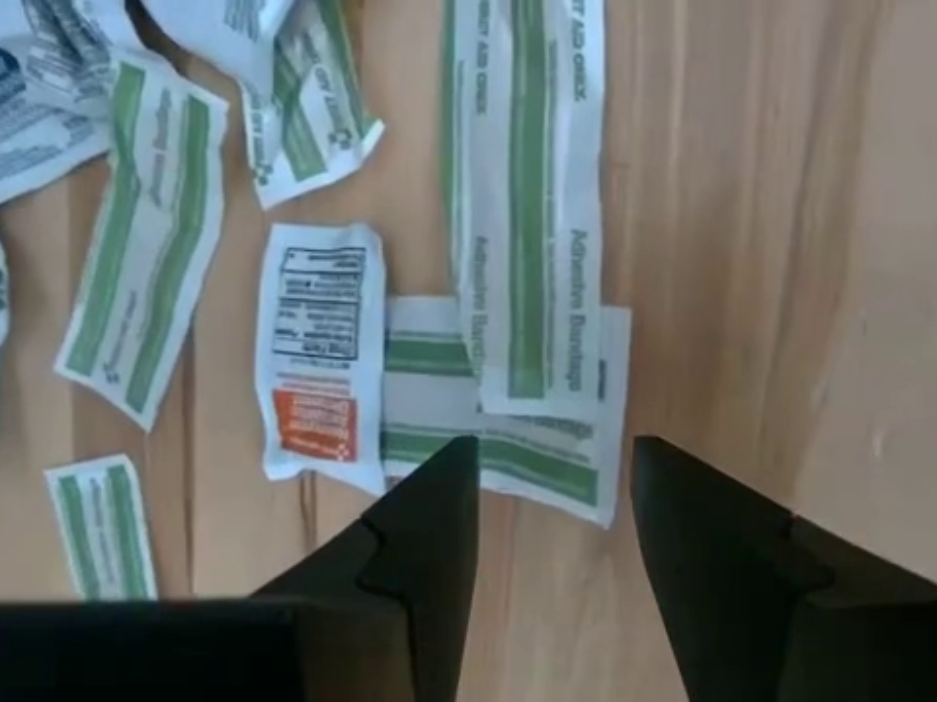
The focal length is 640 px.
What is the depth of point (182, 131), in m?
0.14
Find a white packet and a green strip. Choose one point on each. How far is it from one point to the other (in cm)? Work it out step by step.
White packet: pixel (319, 351), depth ~ 14.2 cm
Green strip: pixel (529, 217), depth ~ 12.4 cm
Gap across the image ~ 5.4 cm
Depth gap = 14.2 - 12.4 = 1.8 cm
Distance = sqrt(gap across the image**2 + depth gap**2) = sqrt(5.4**2 + 1.8**2) = 5.7 cm
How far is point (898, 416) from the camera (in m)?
0.11
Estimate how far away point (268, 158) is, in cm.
13.7
